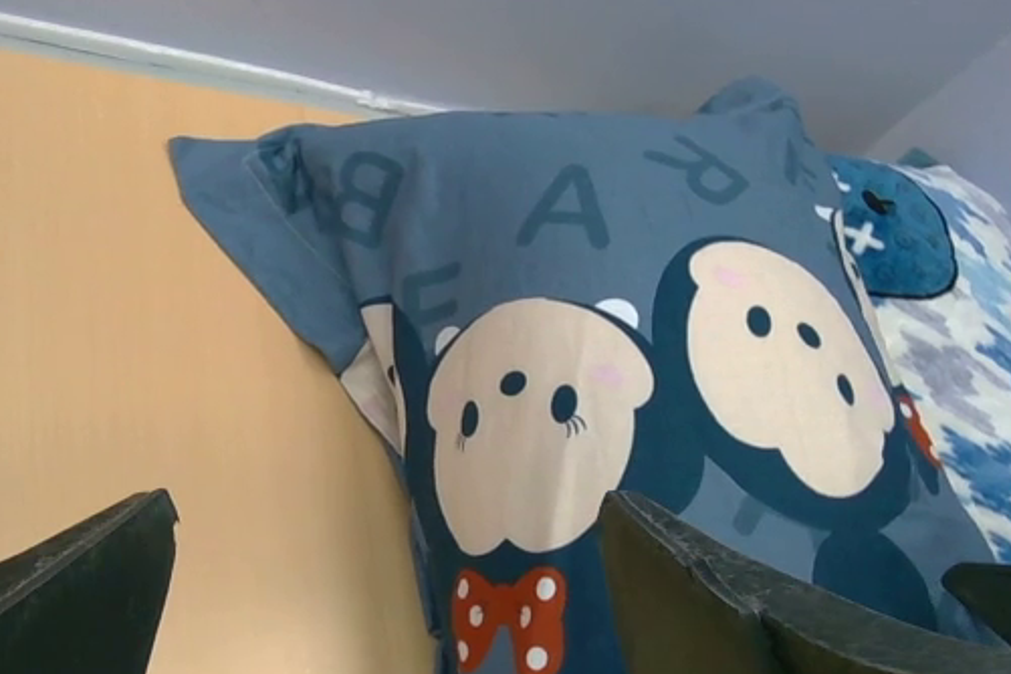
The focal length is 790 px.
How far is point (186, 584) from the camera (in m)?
0.425
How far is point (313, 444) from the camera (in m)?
0.493
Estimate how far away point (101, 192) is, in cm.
50.7
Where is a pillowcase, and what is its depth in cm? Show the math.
Location: (675, 229)
Edge pixels: (415, 523), (880, 339)
Span in pixels = √((880 - 415)² + (523 - 339)²) = 500 px
Actual span ≈ 28.3 cm
Depth = focal length × actual span / span in pixels = 790 × 28.3 / 500 = 44.7 cm
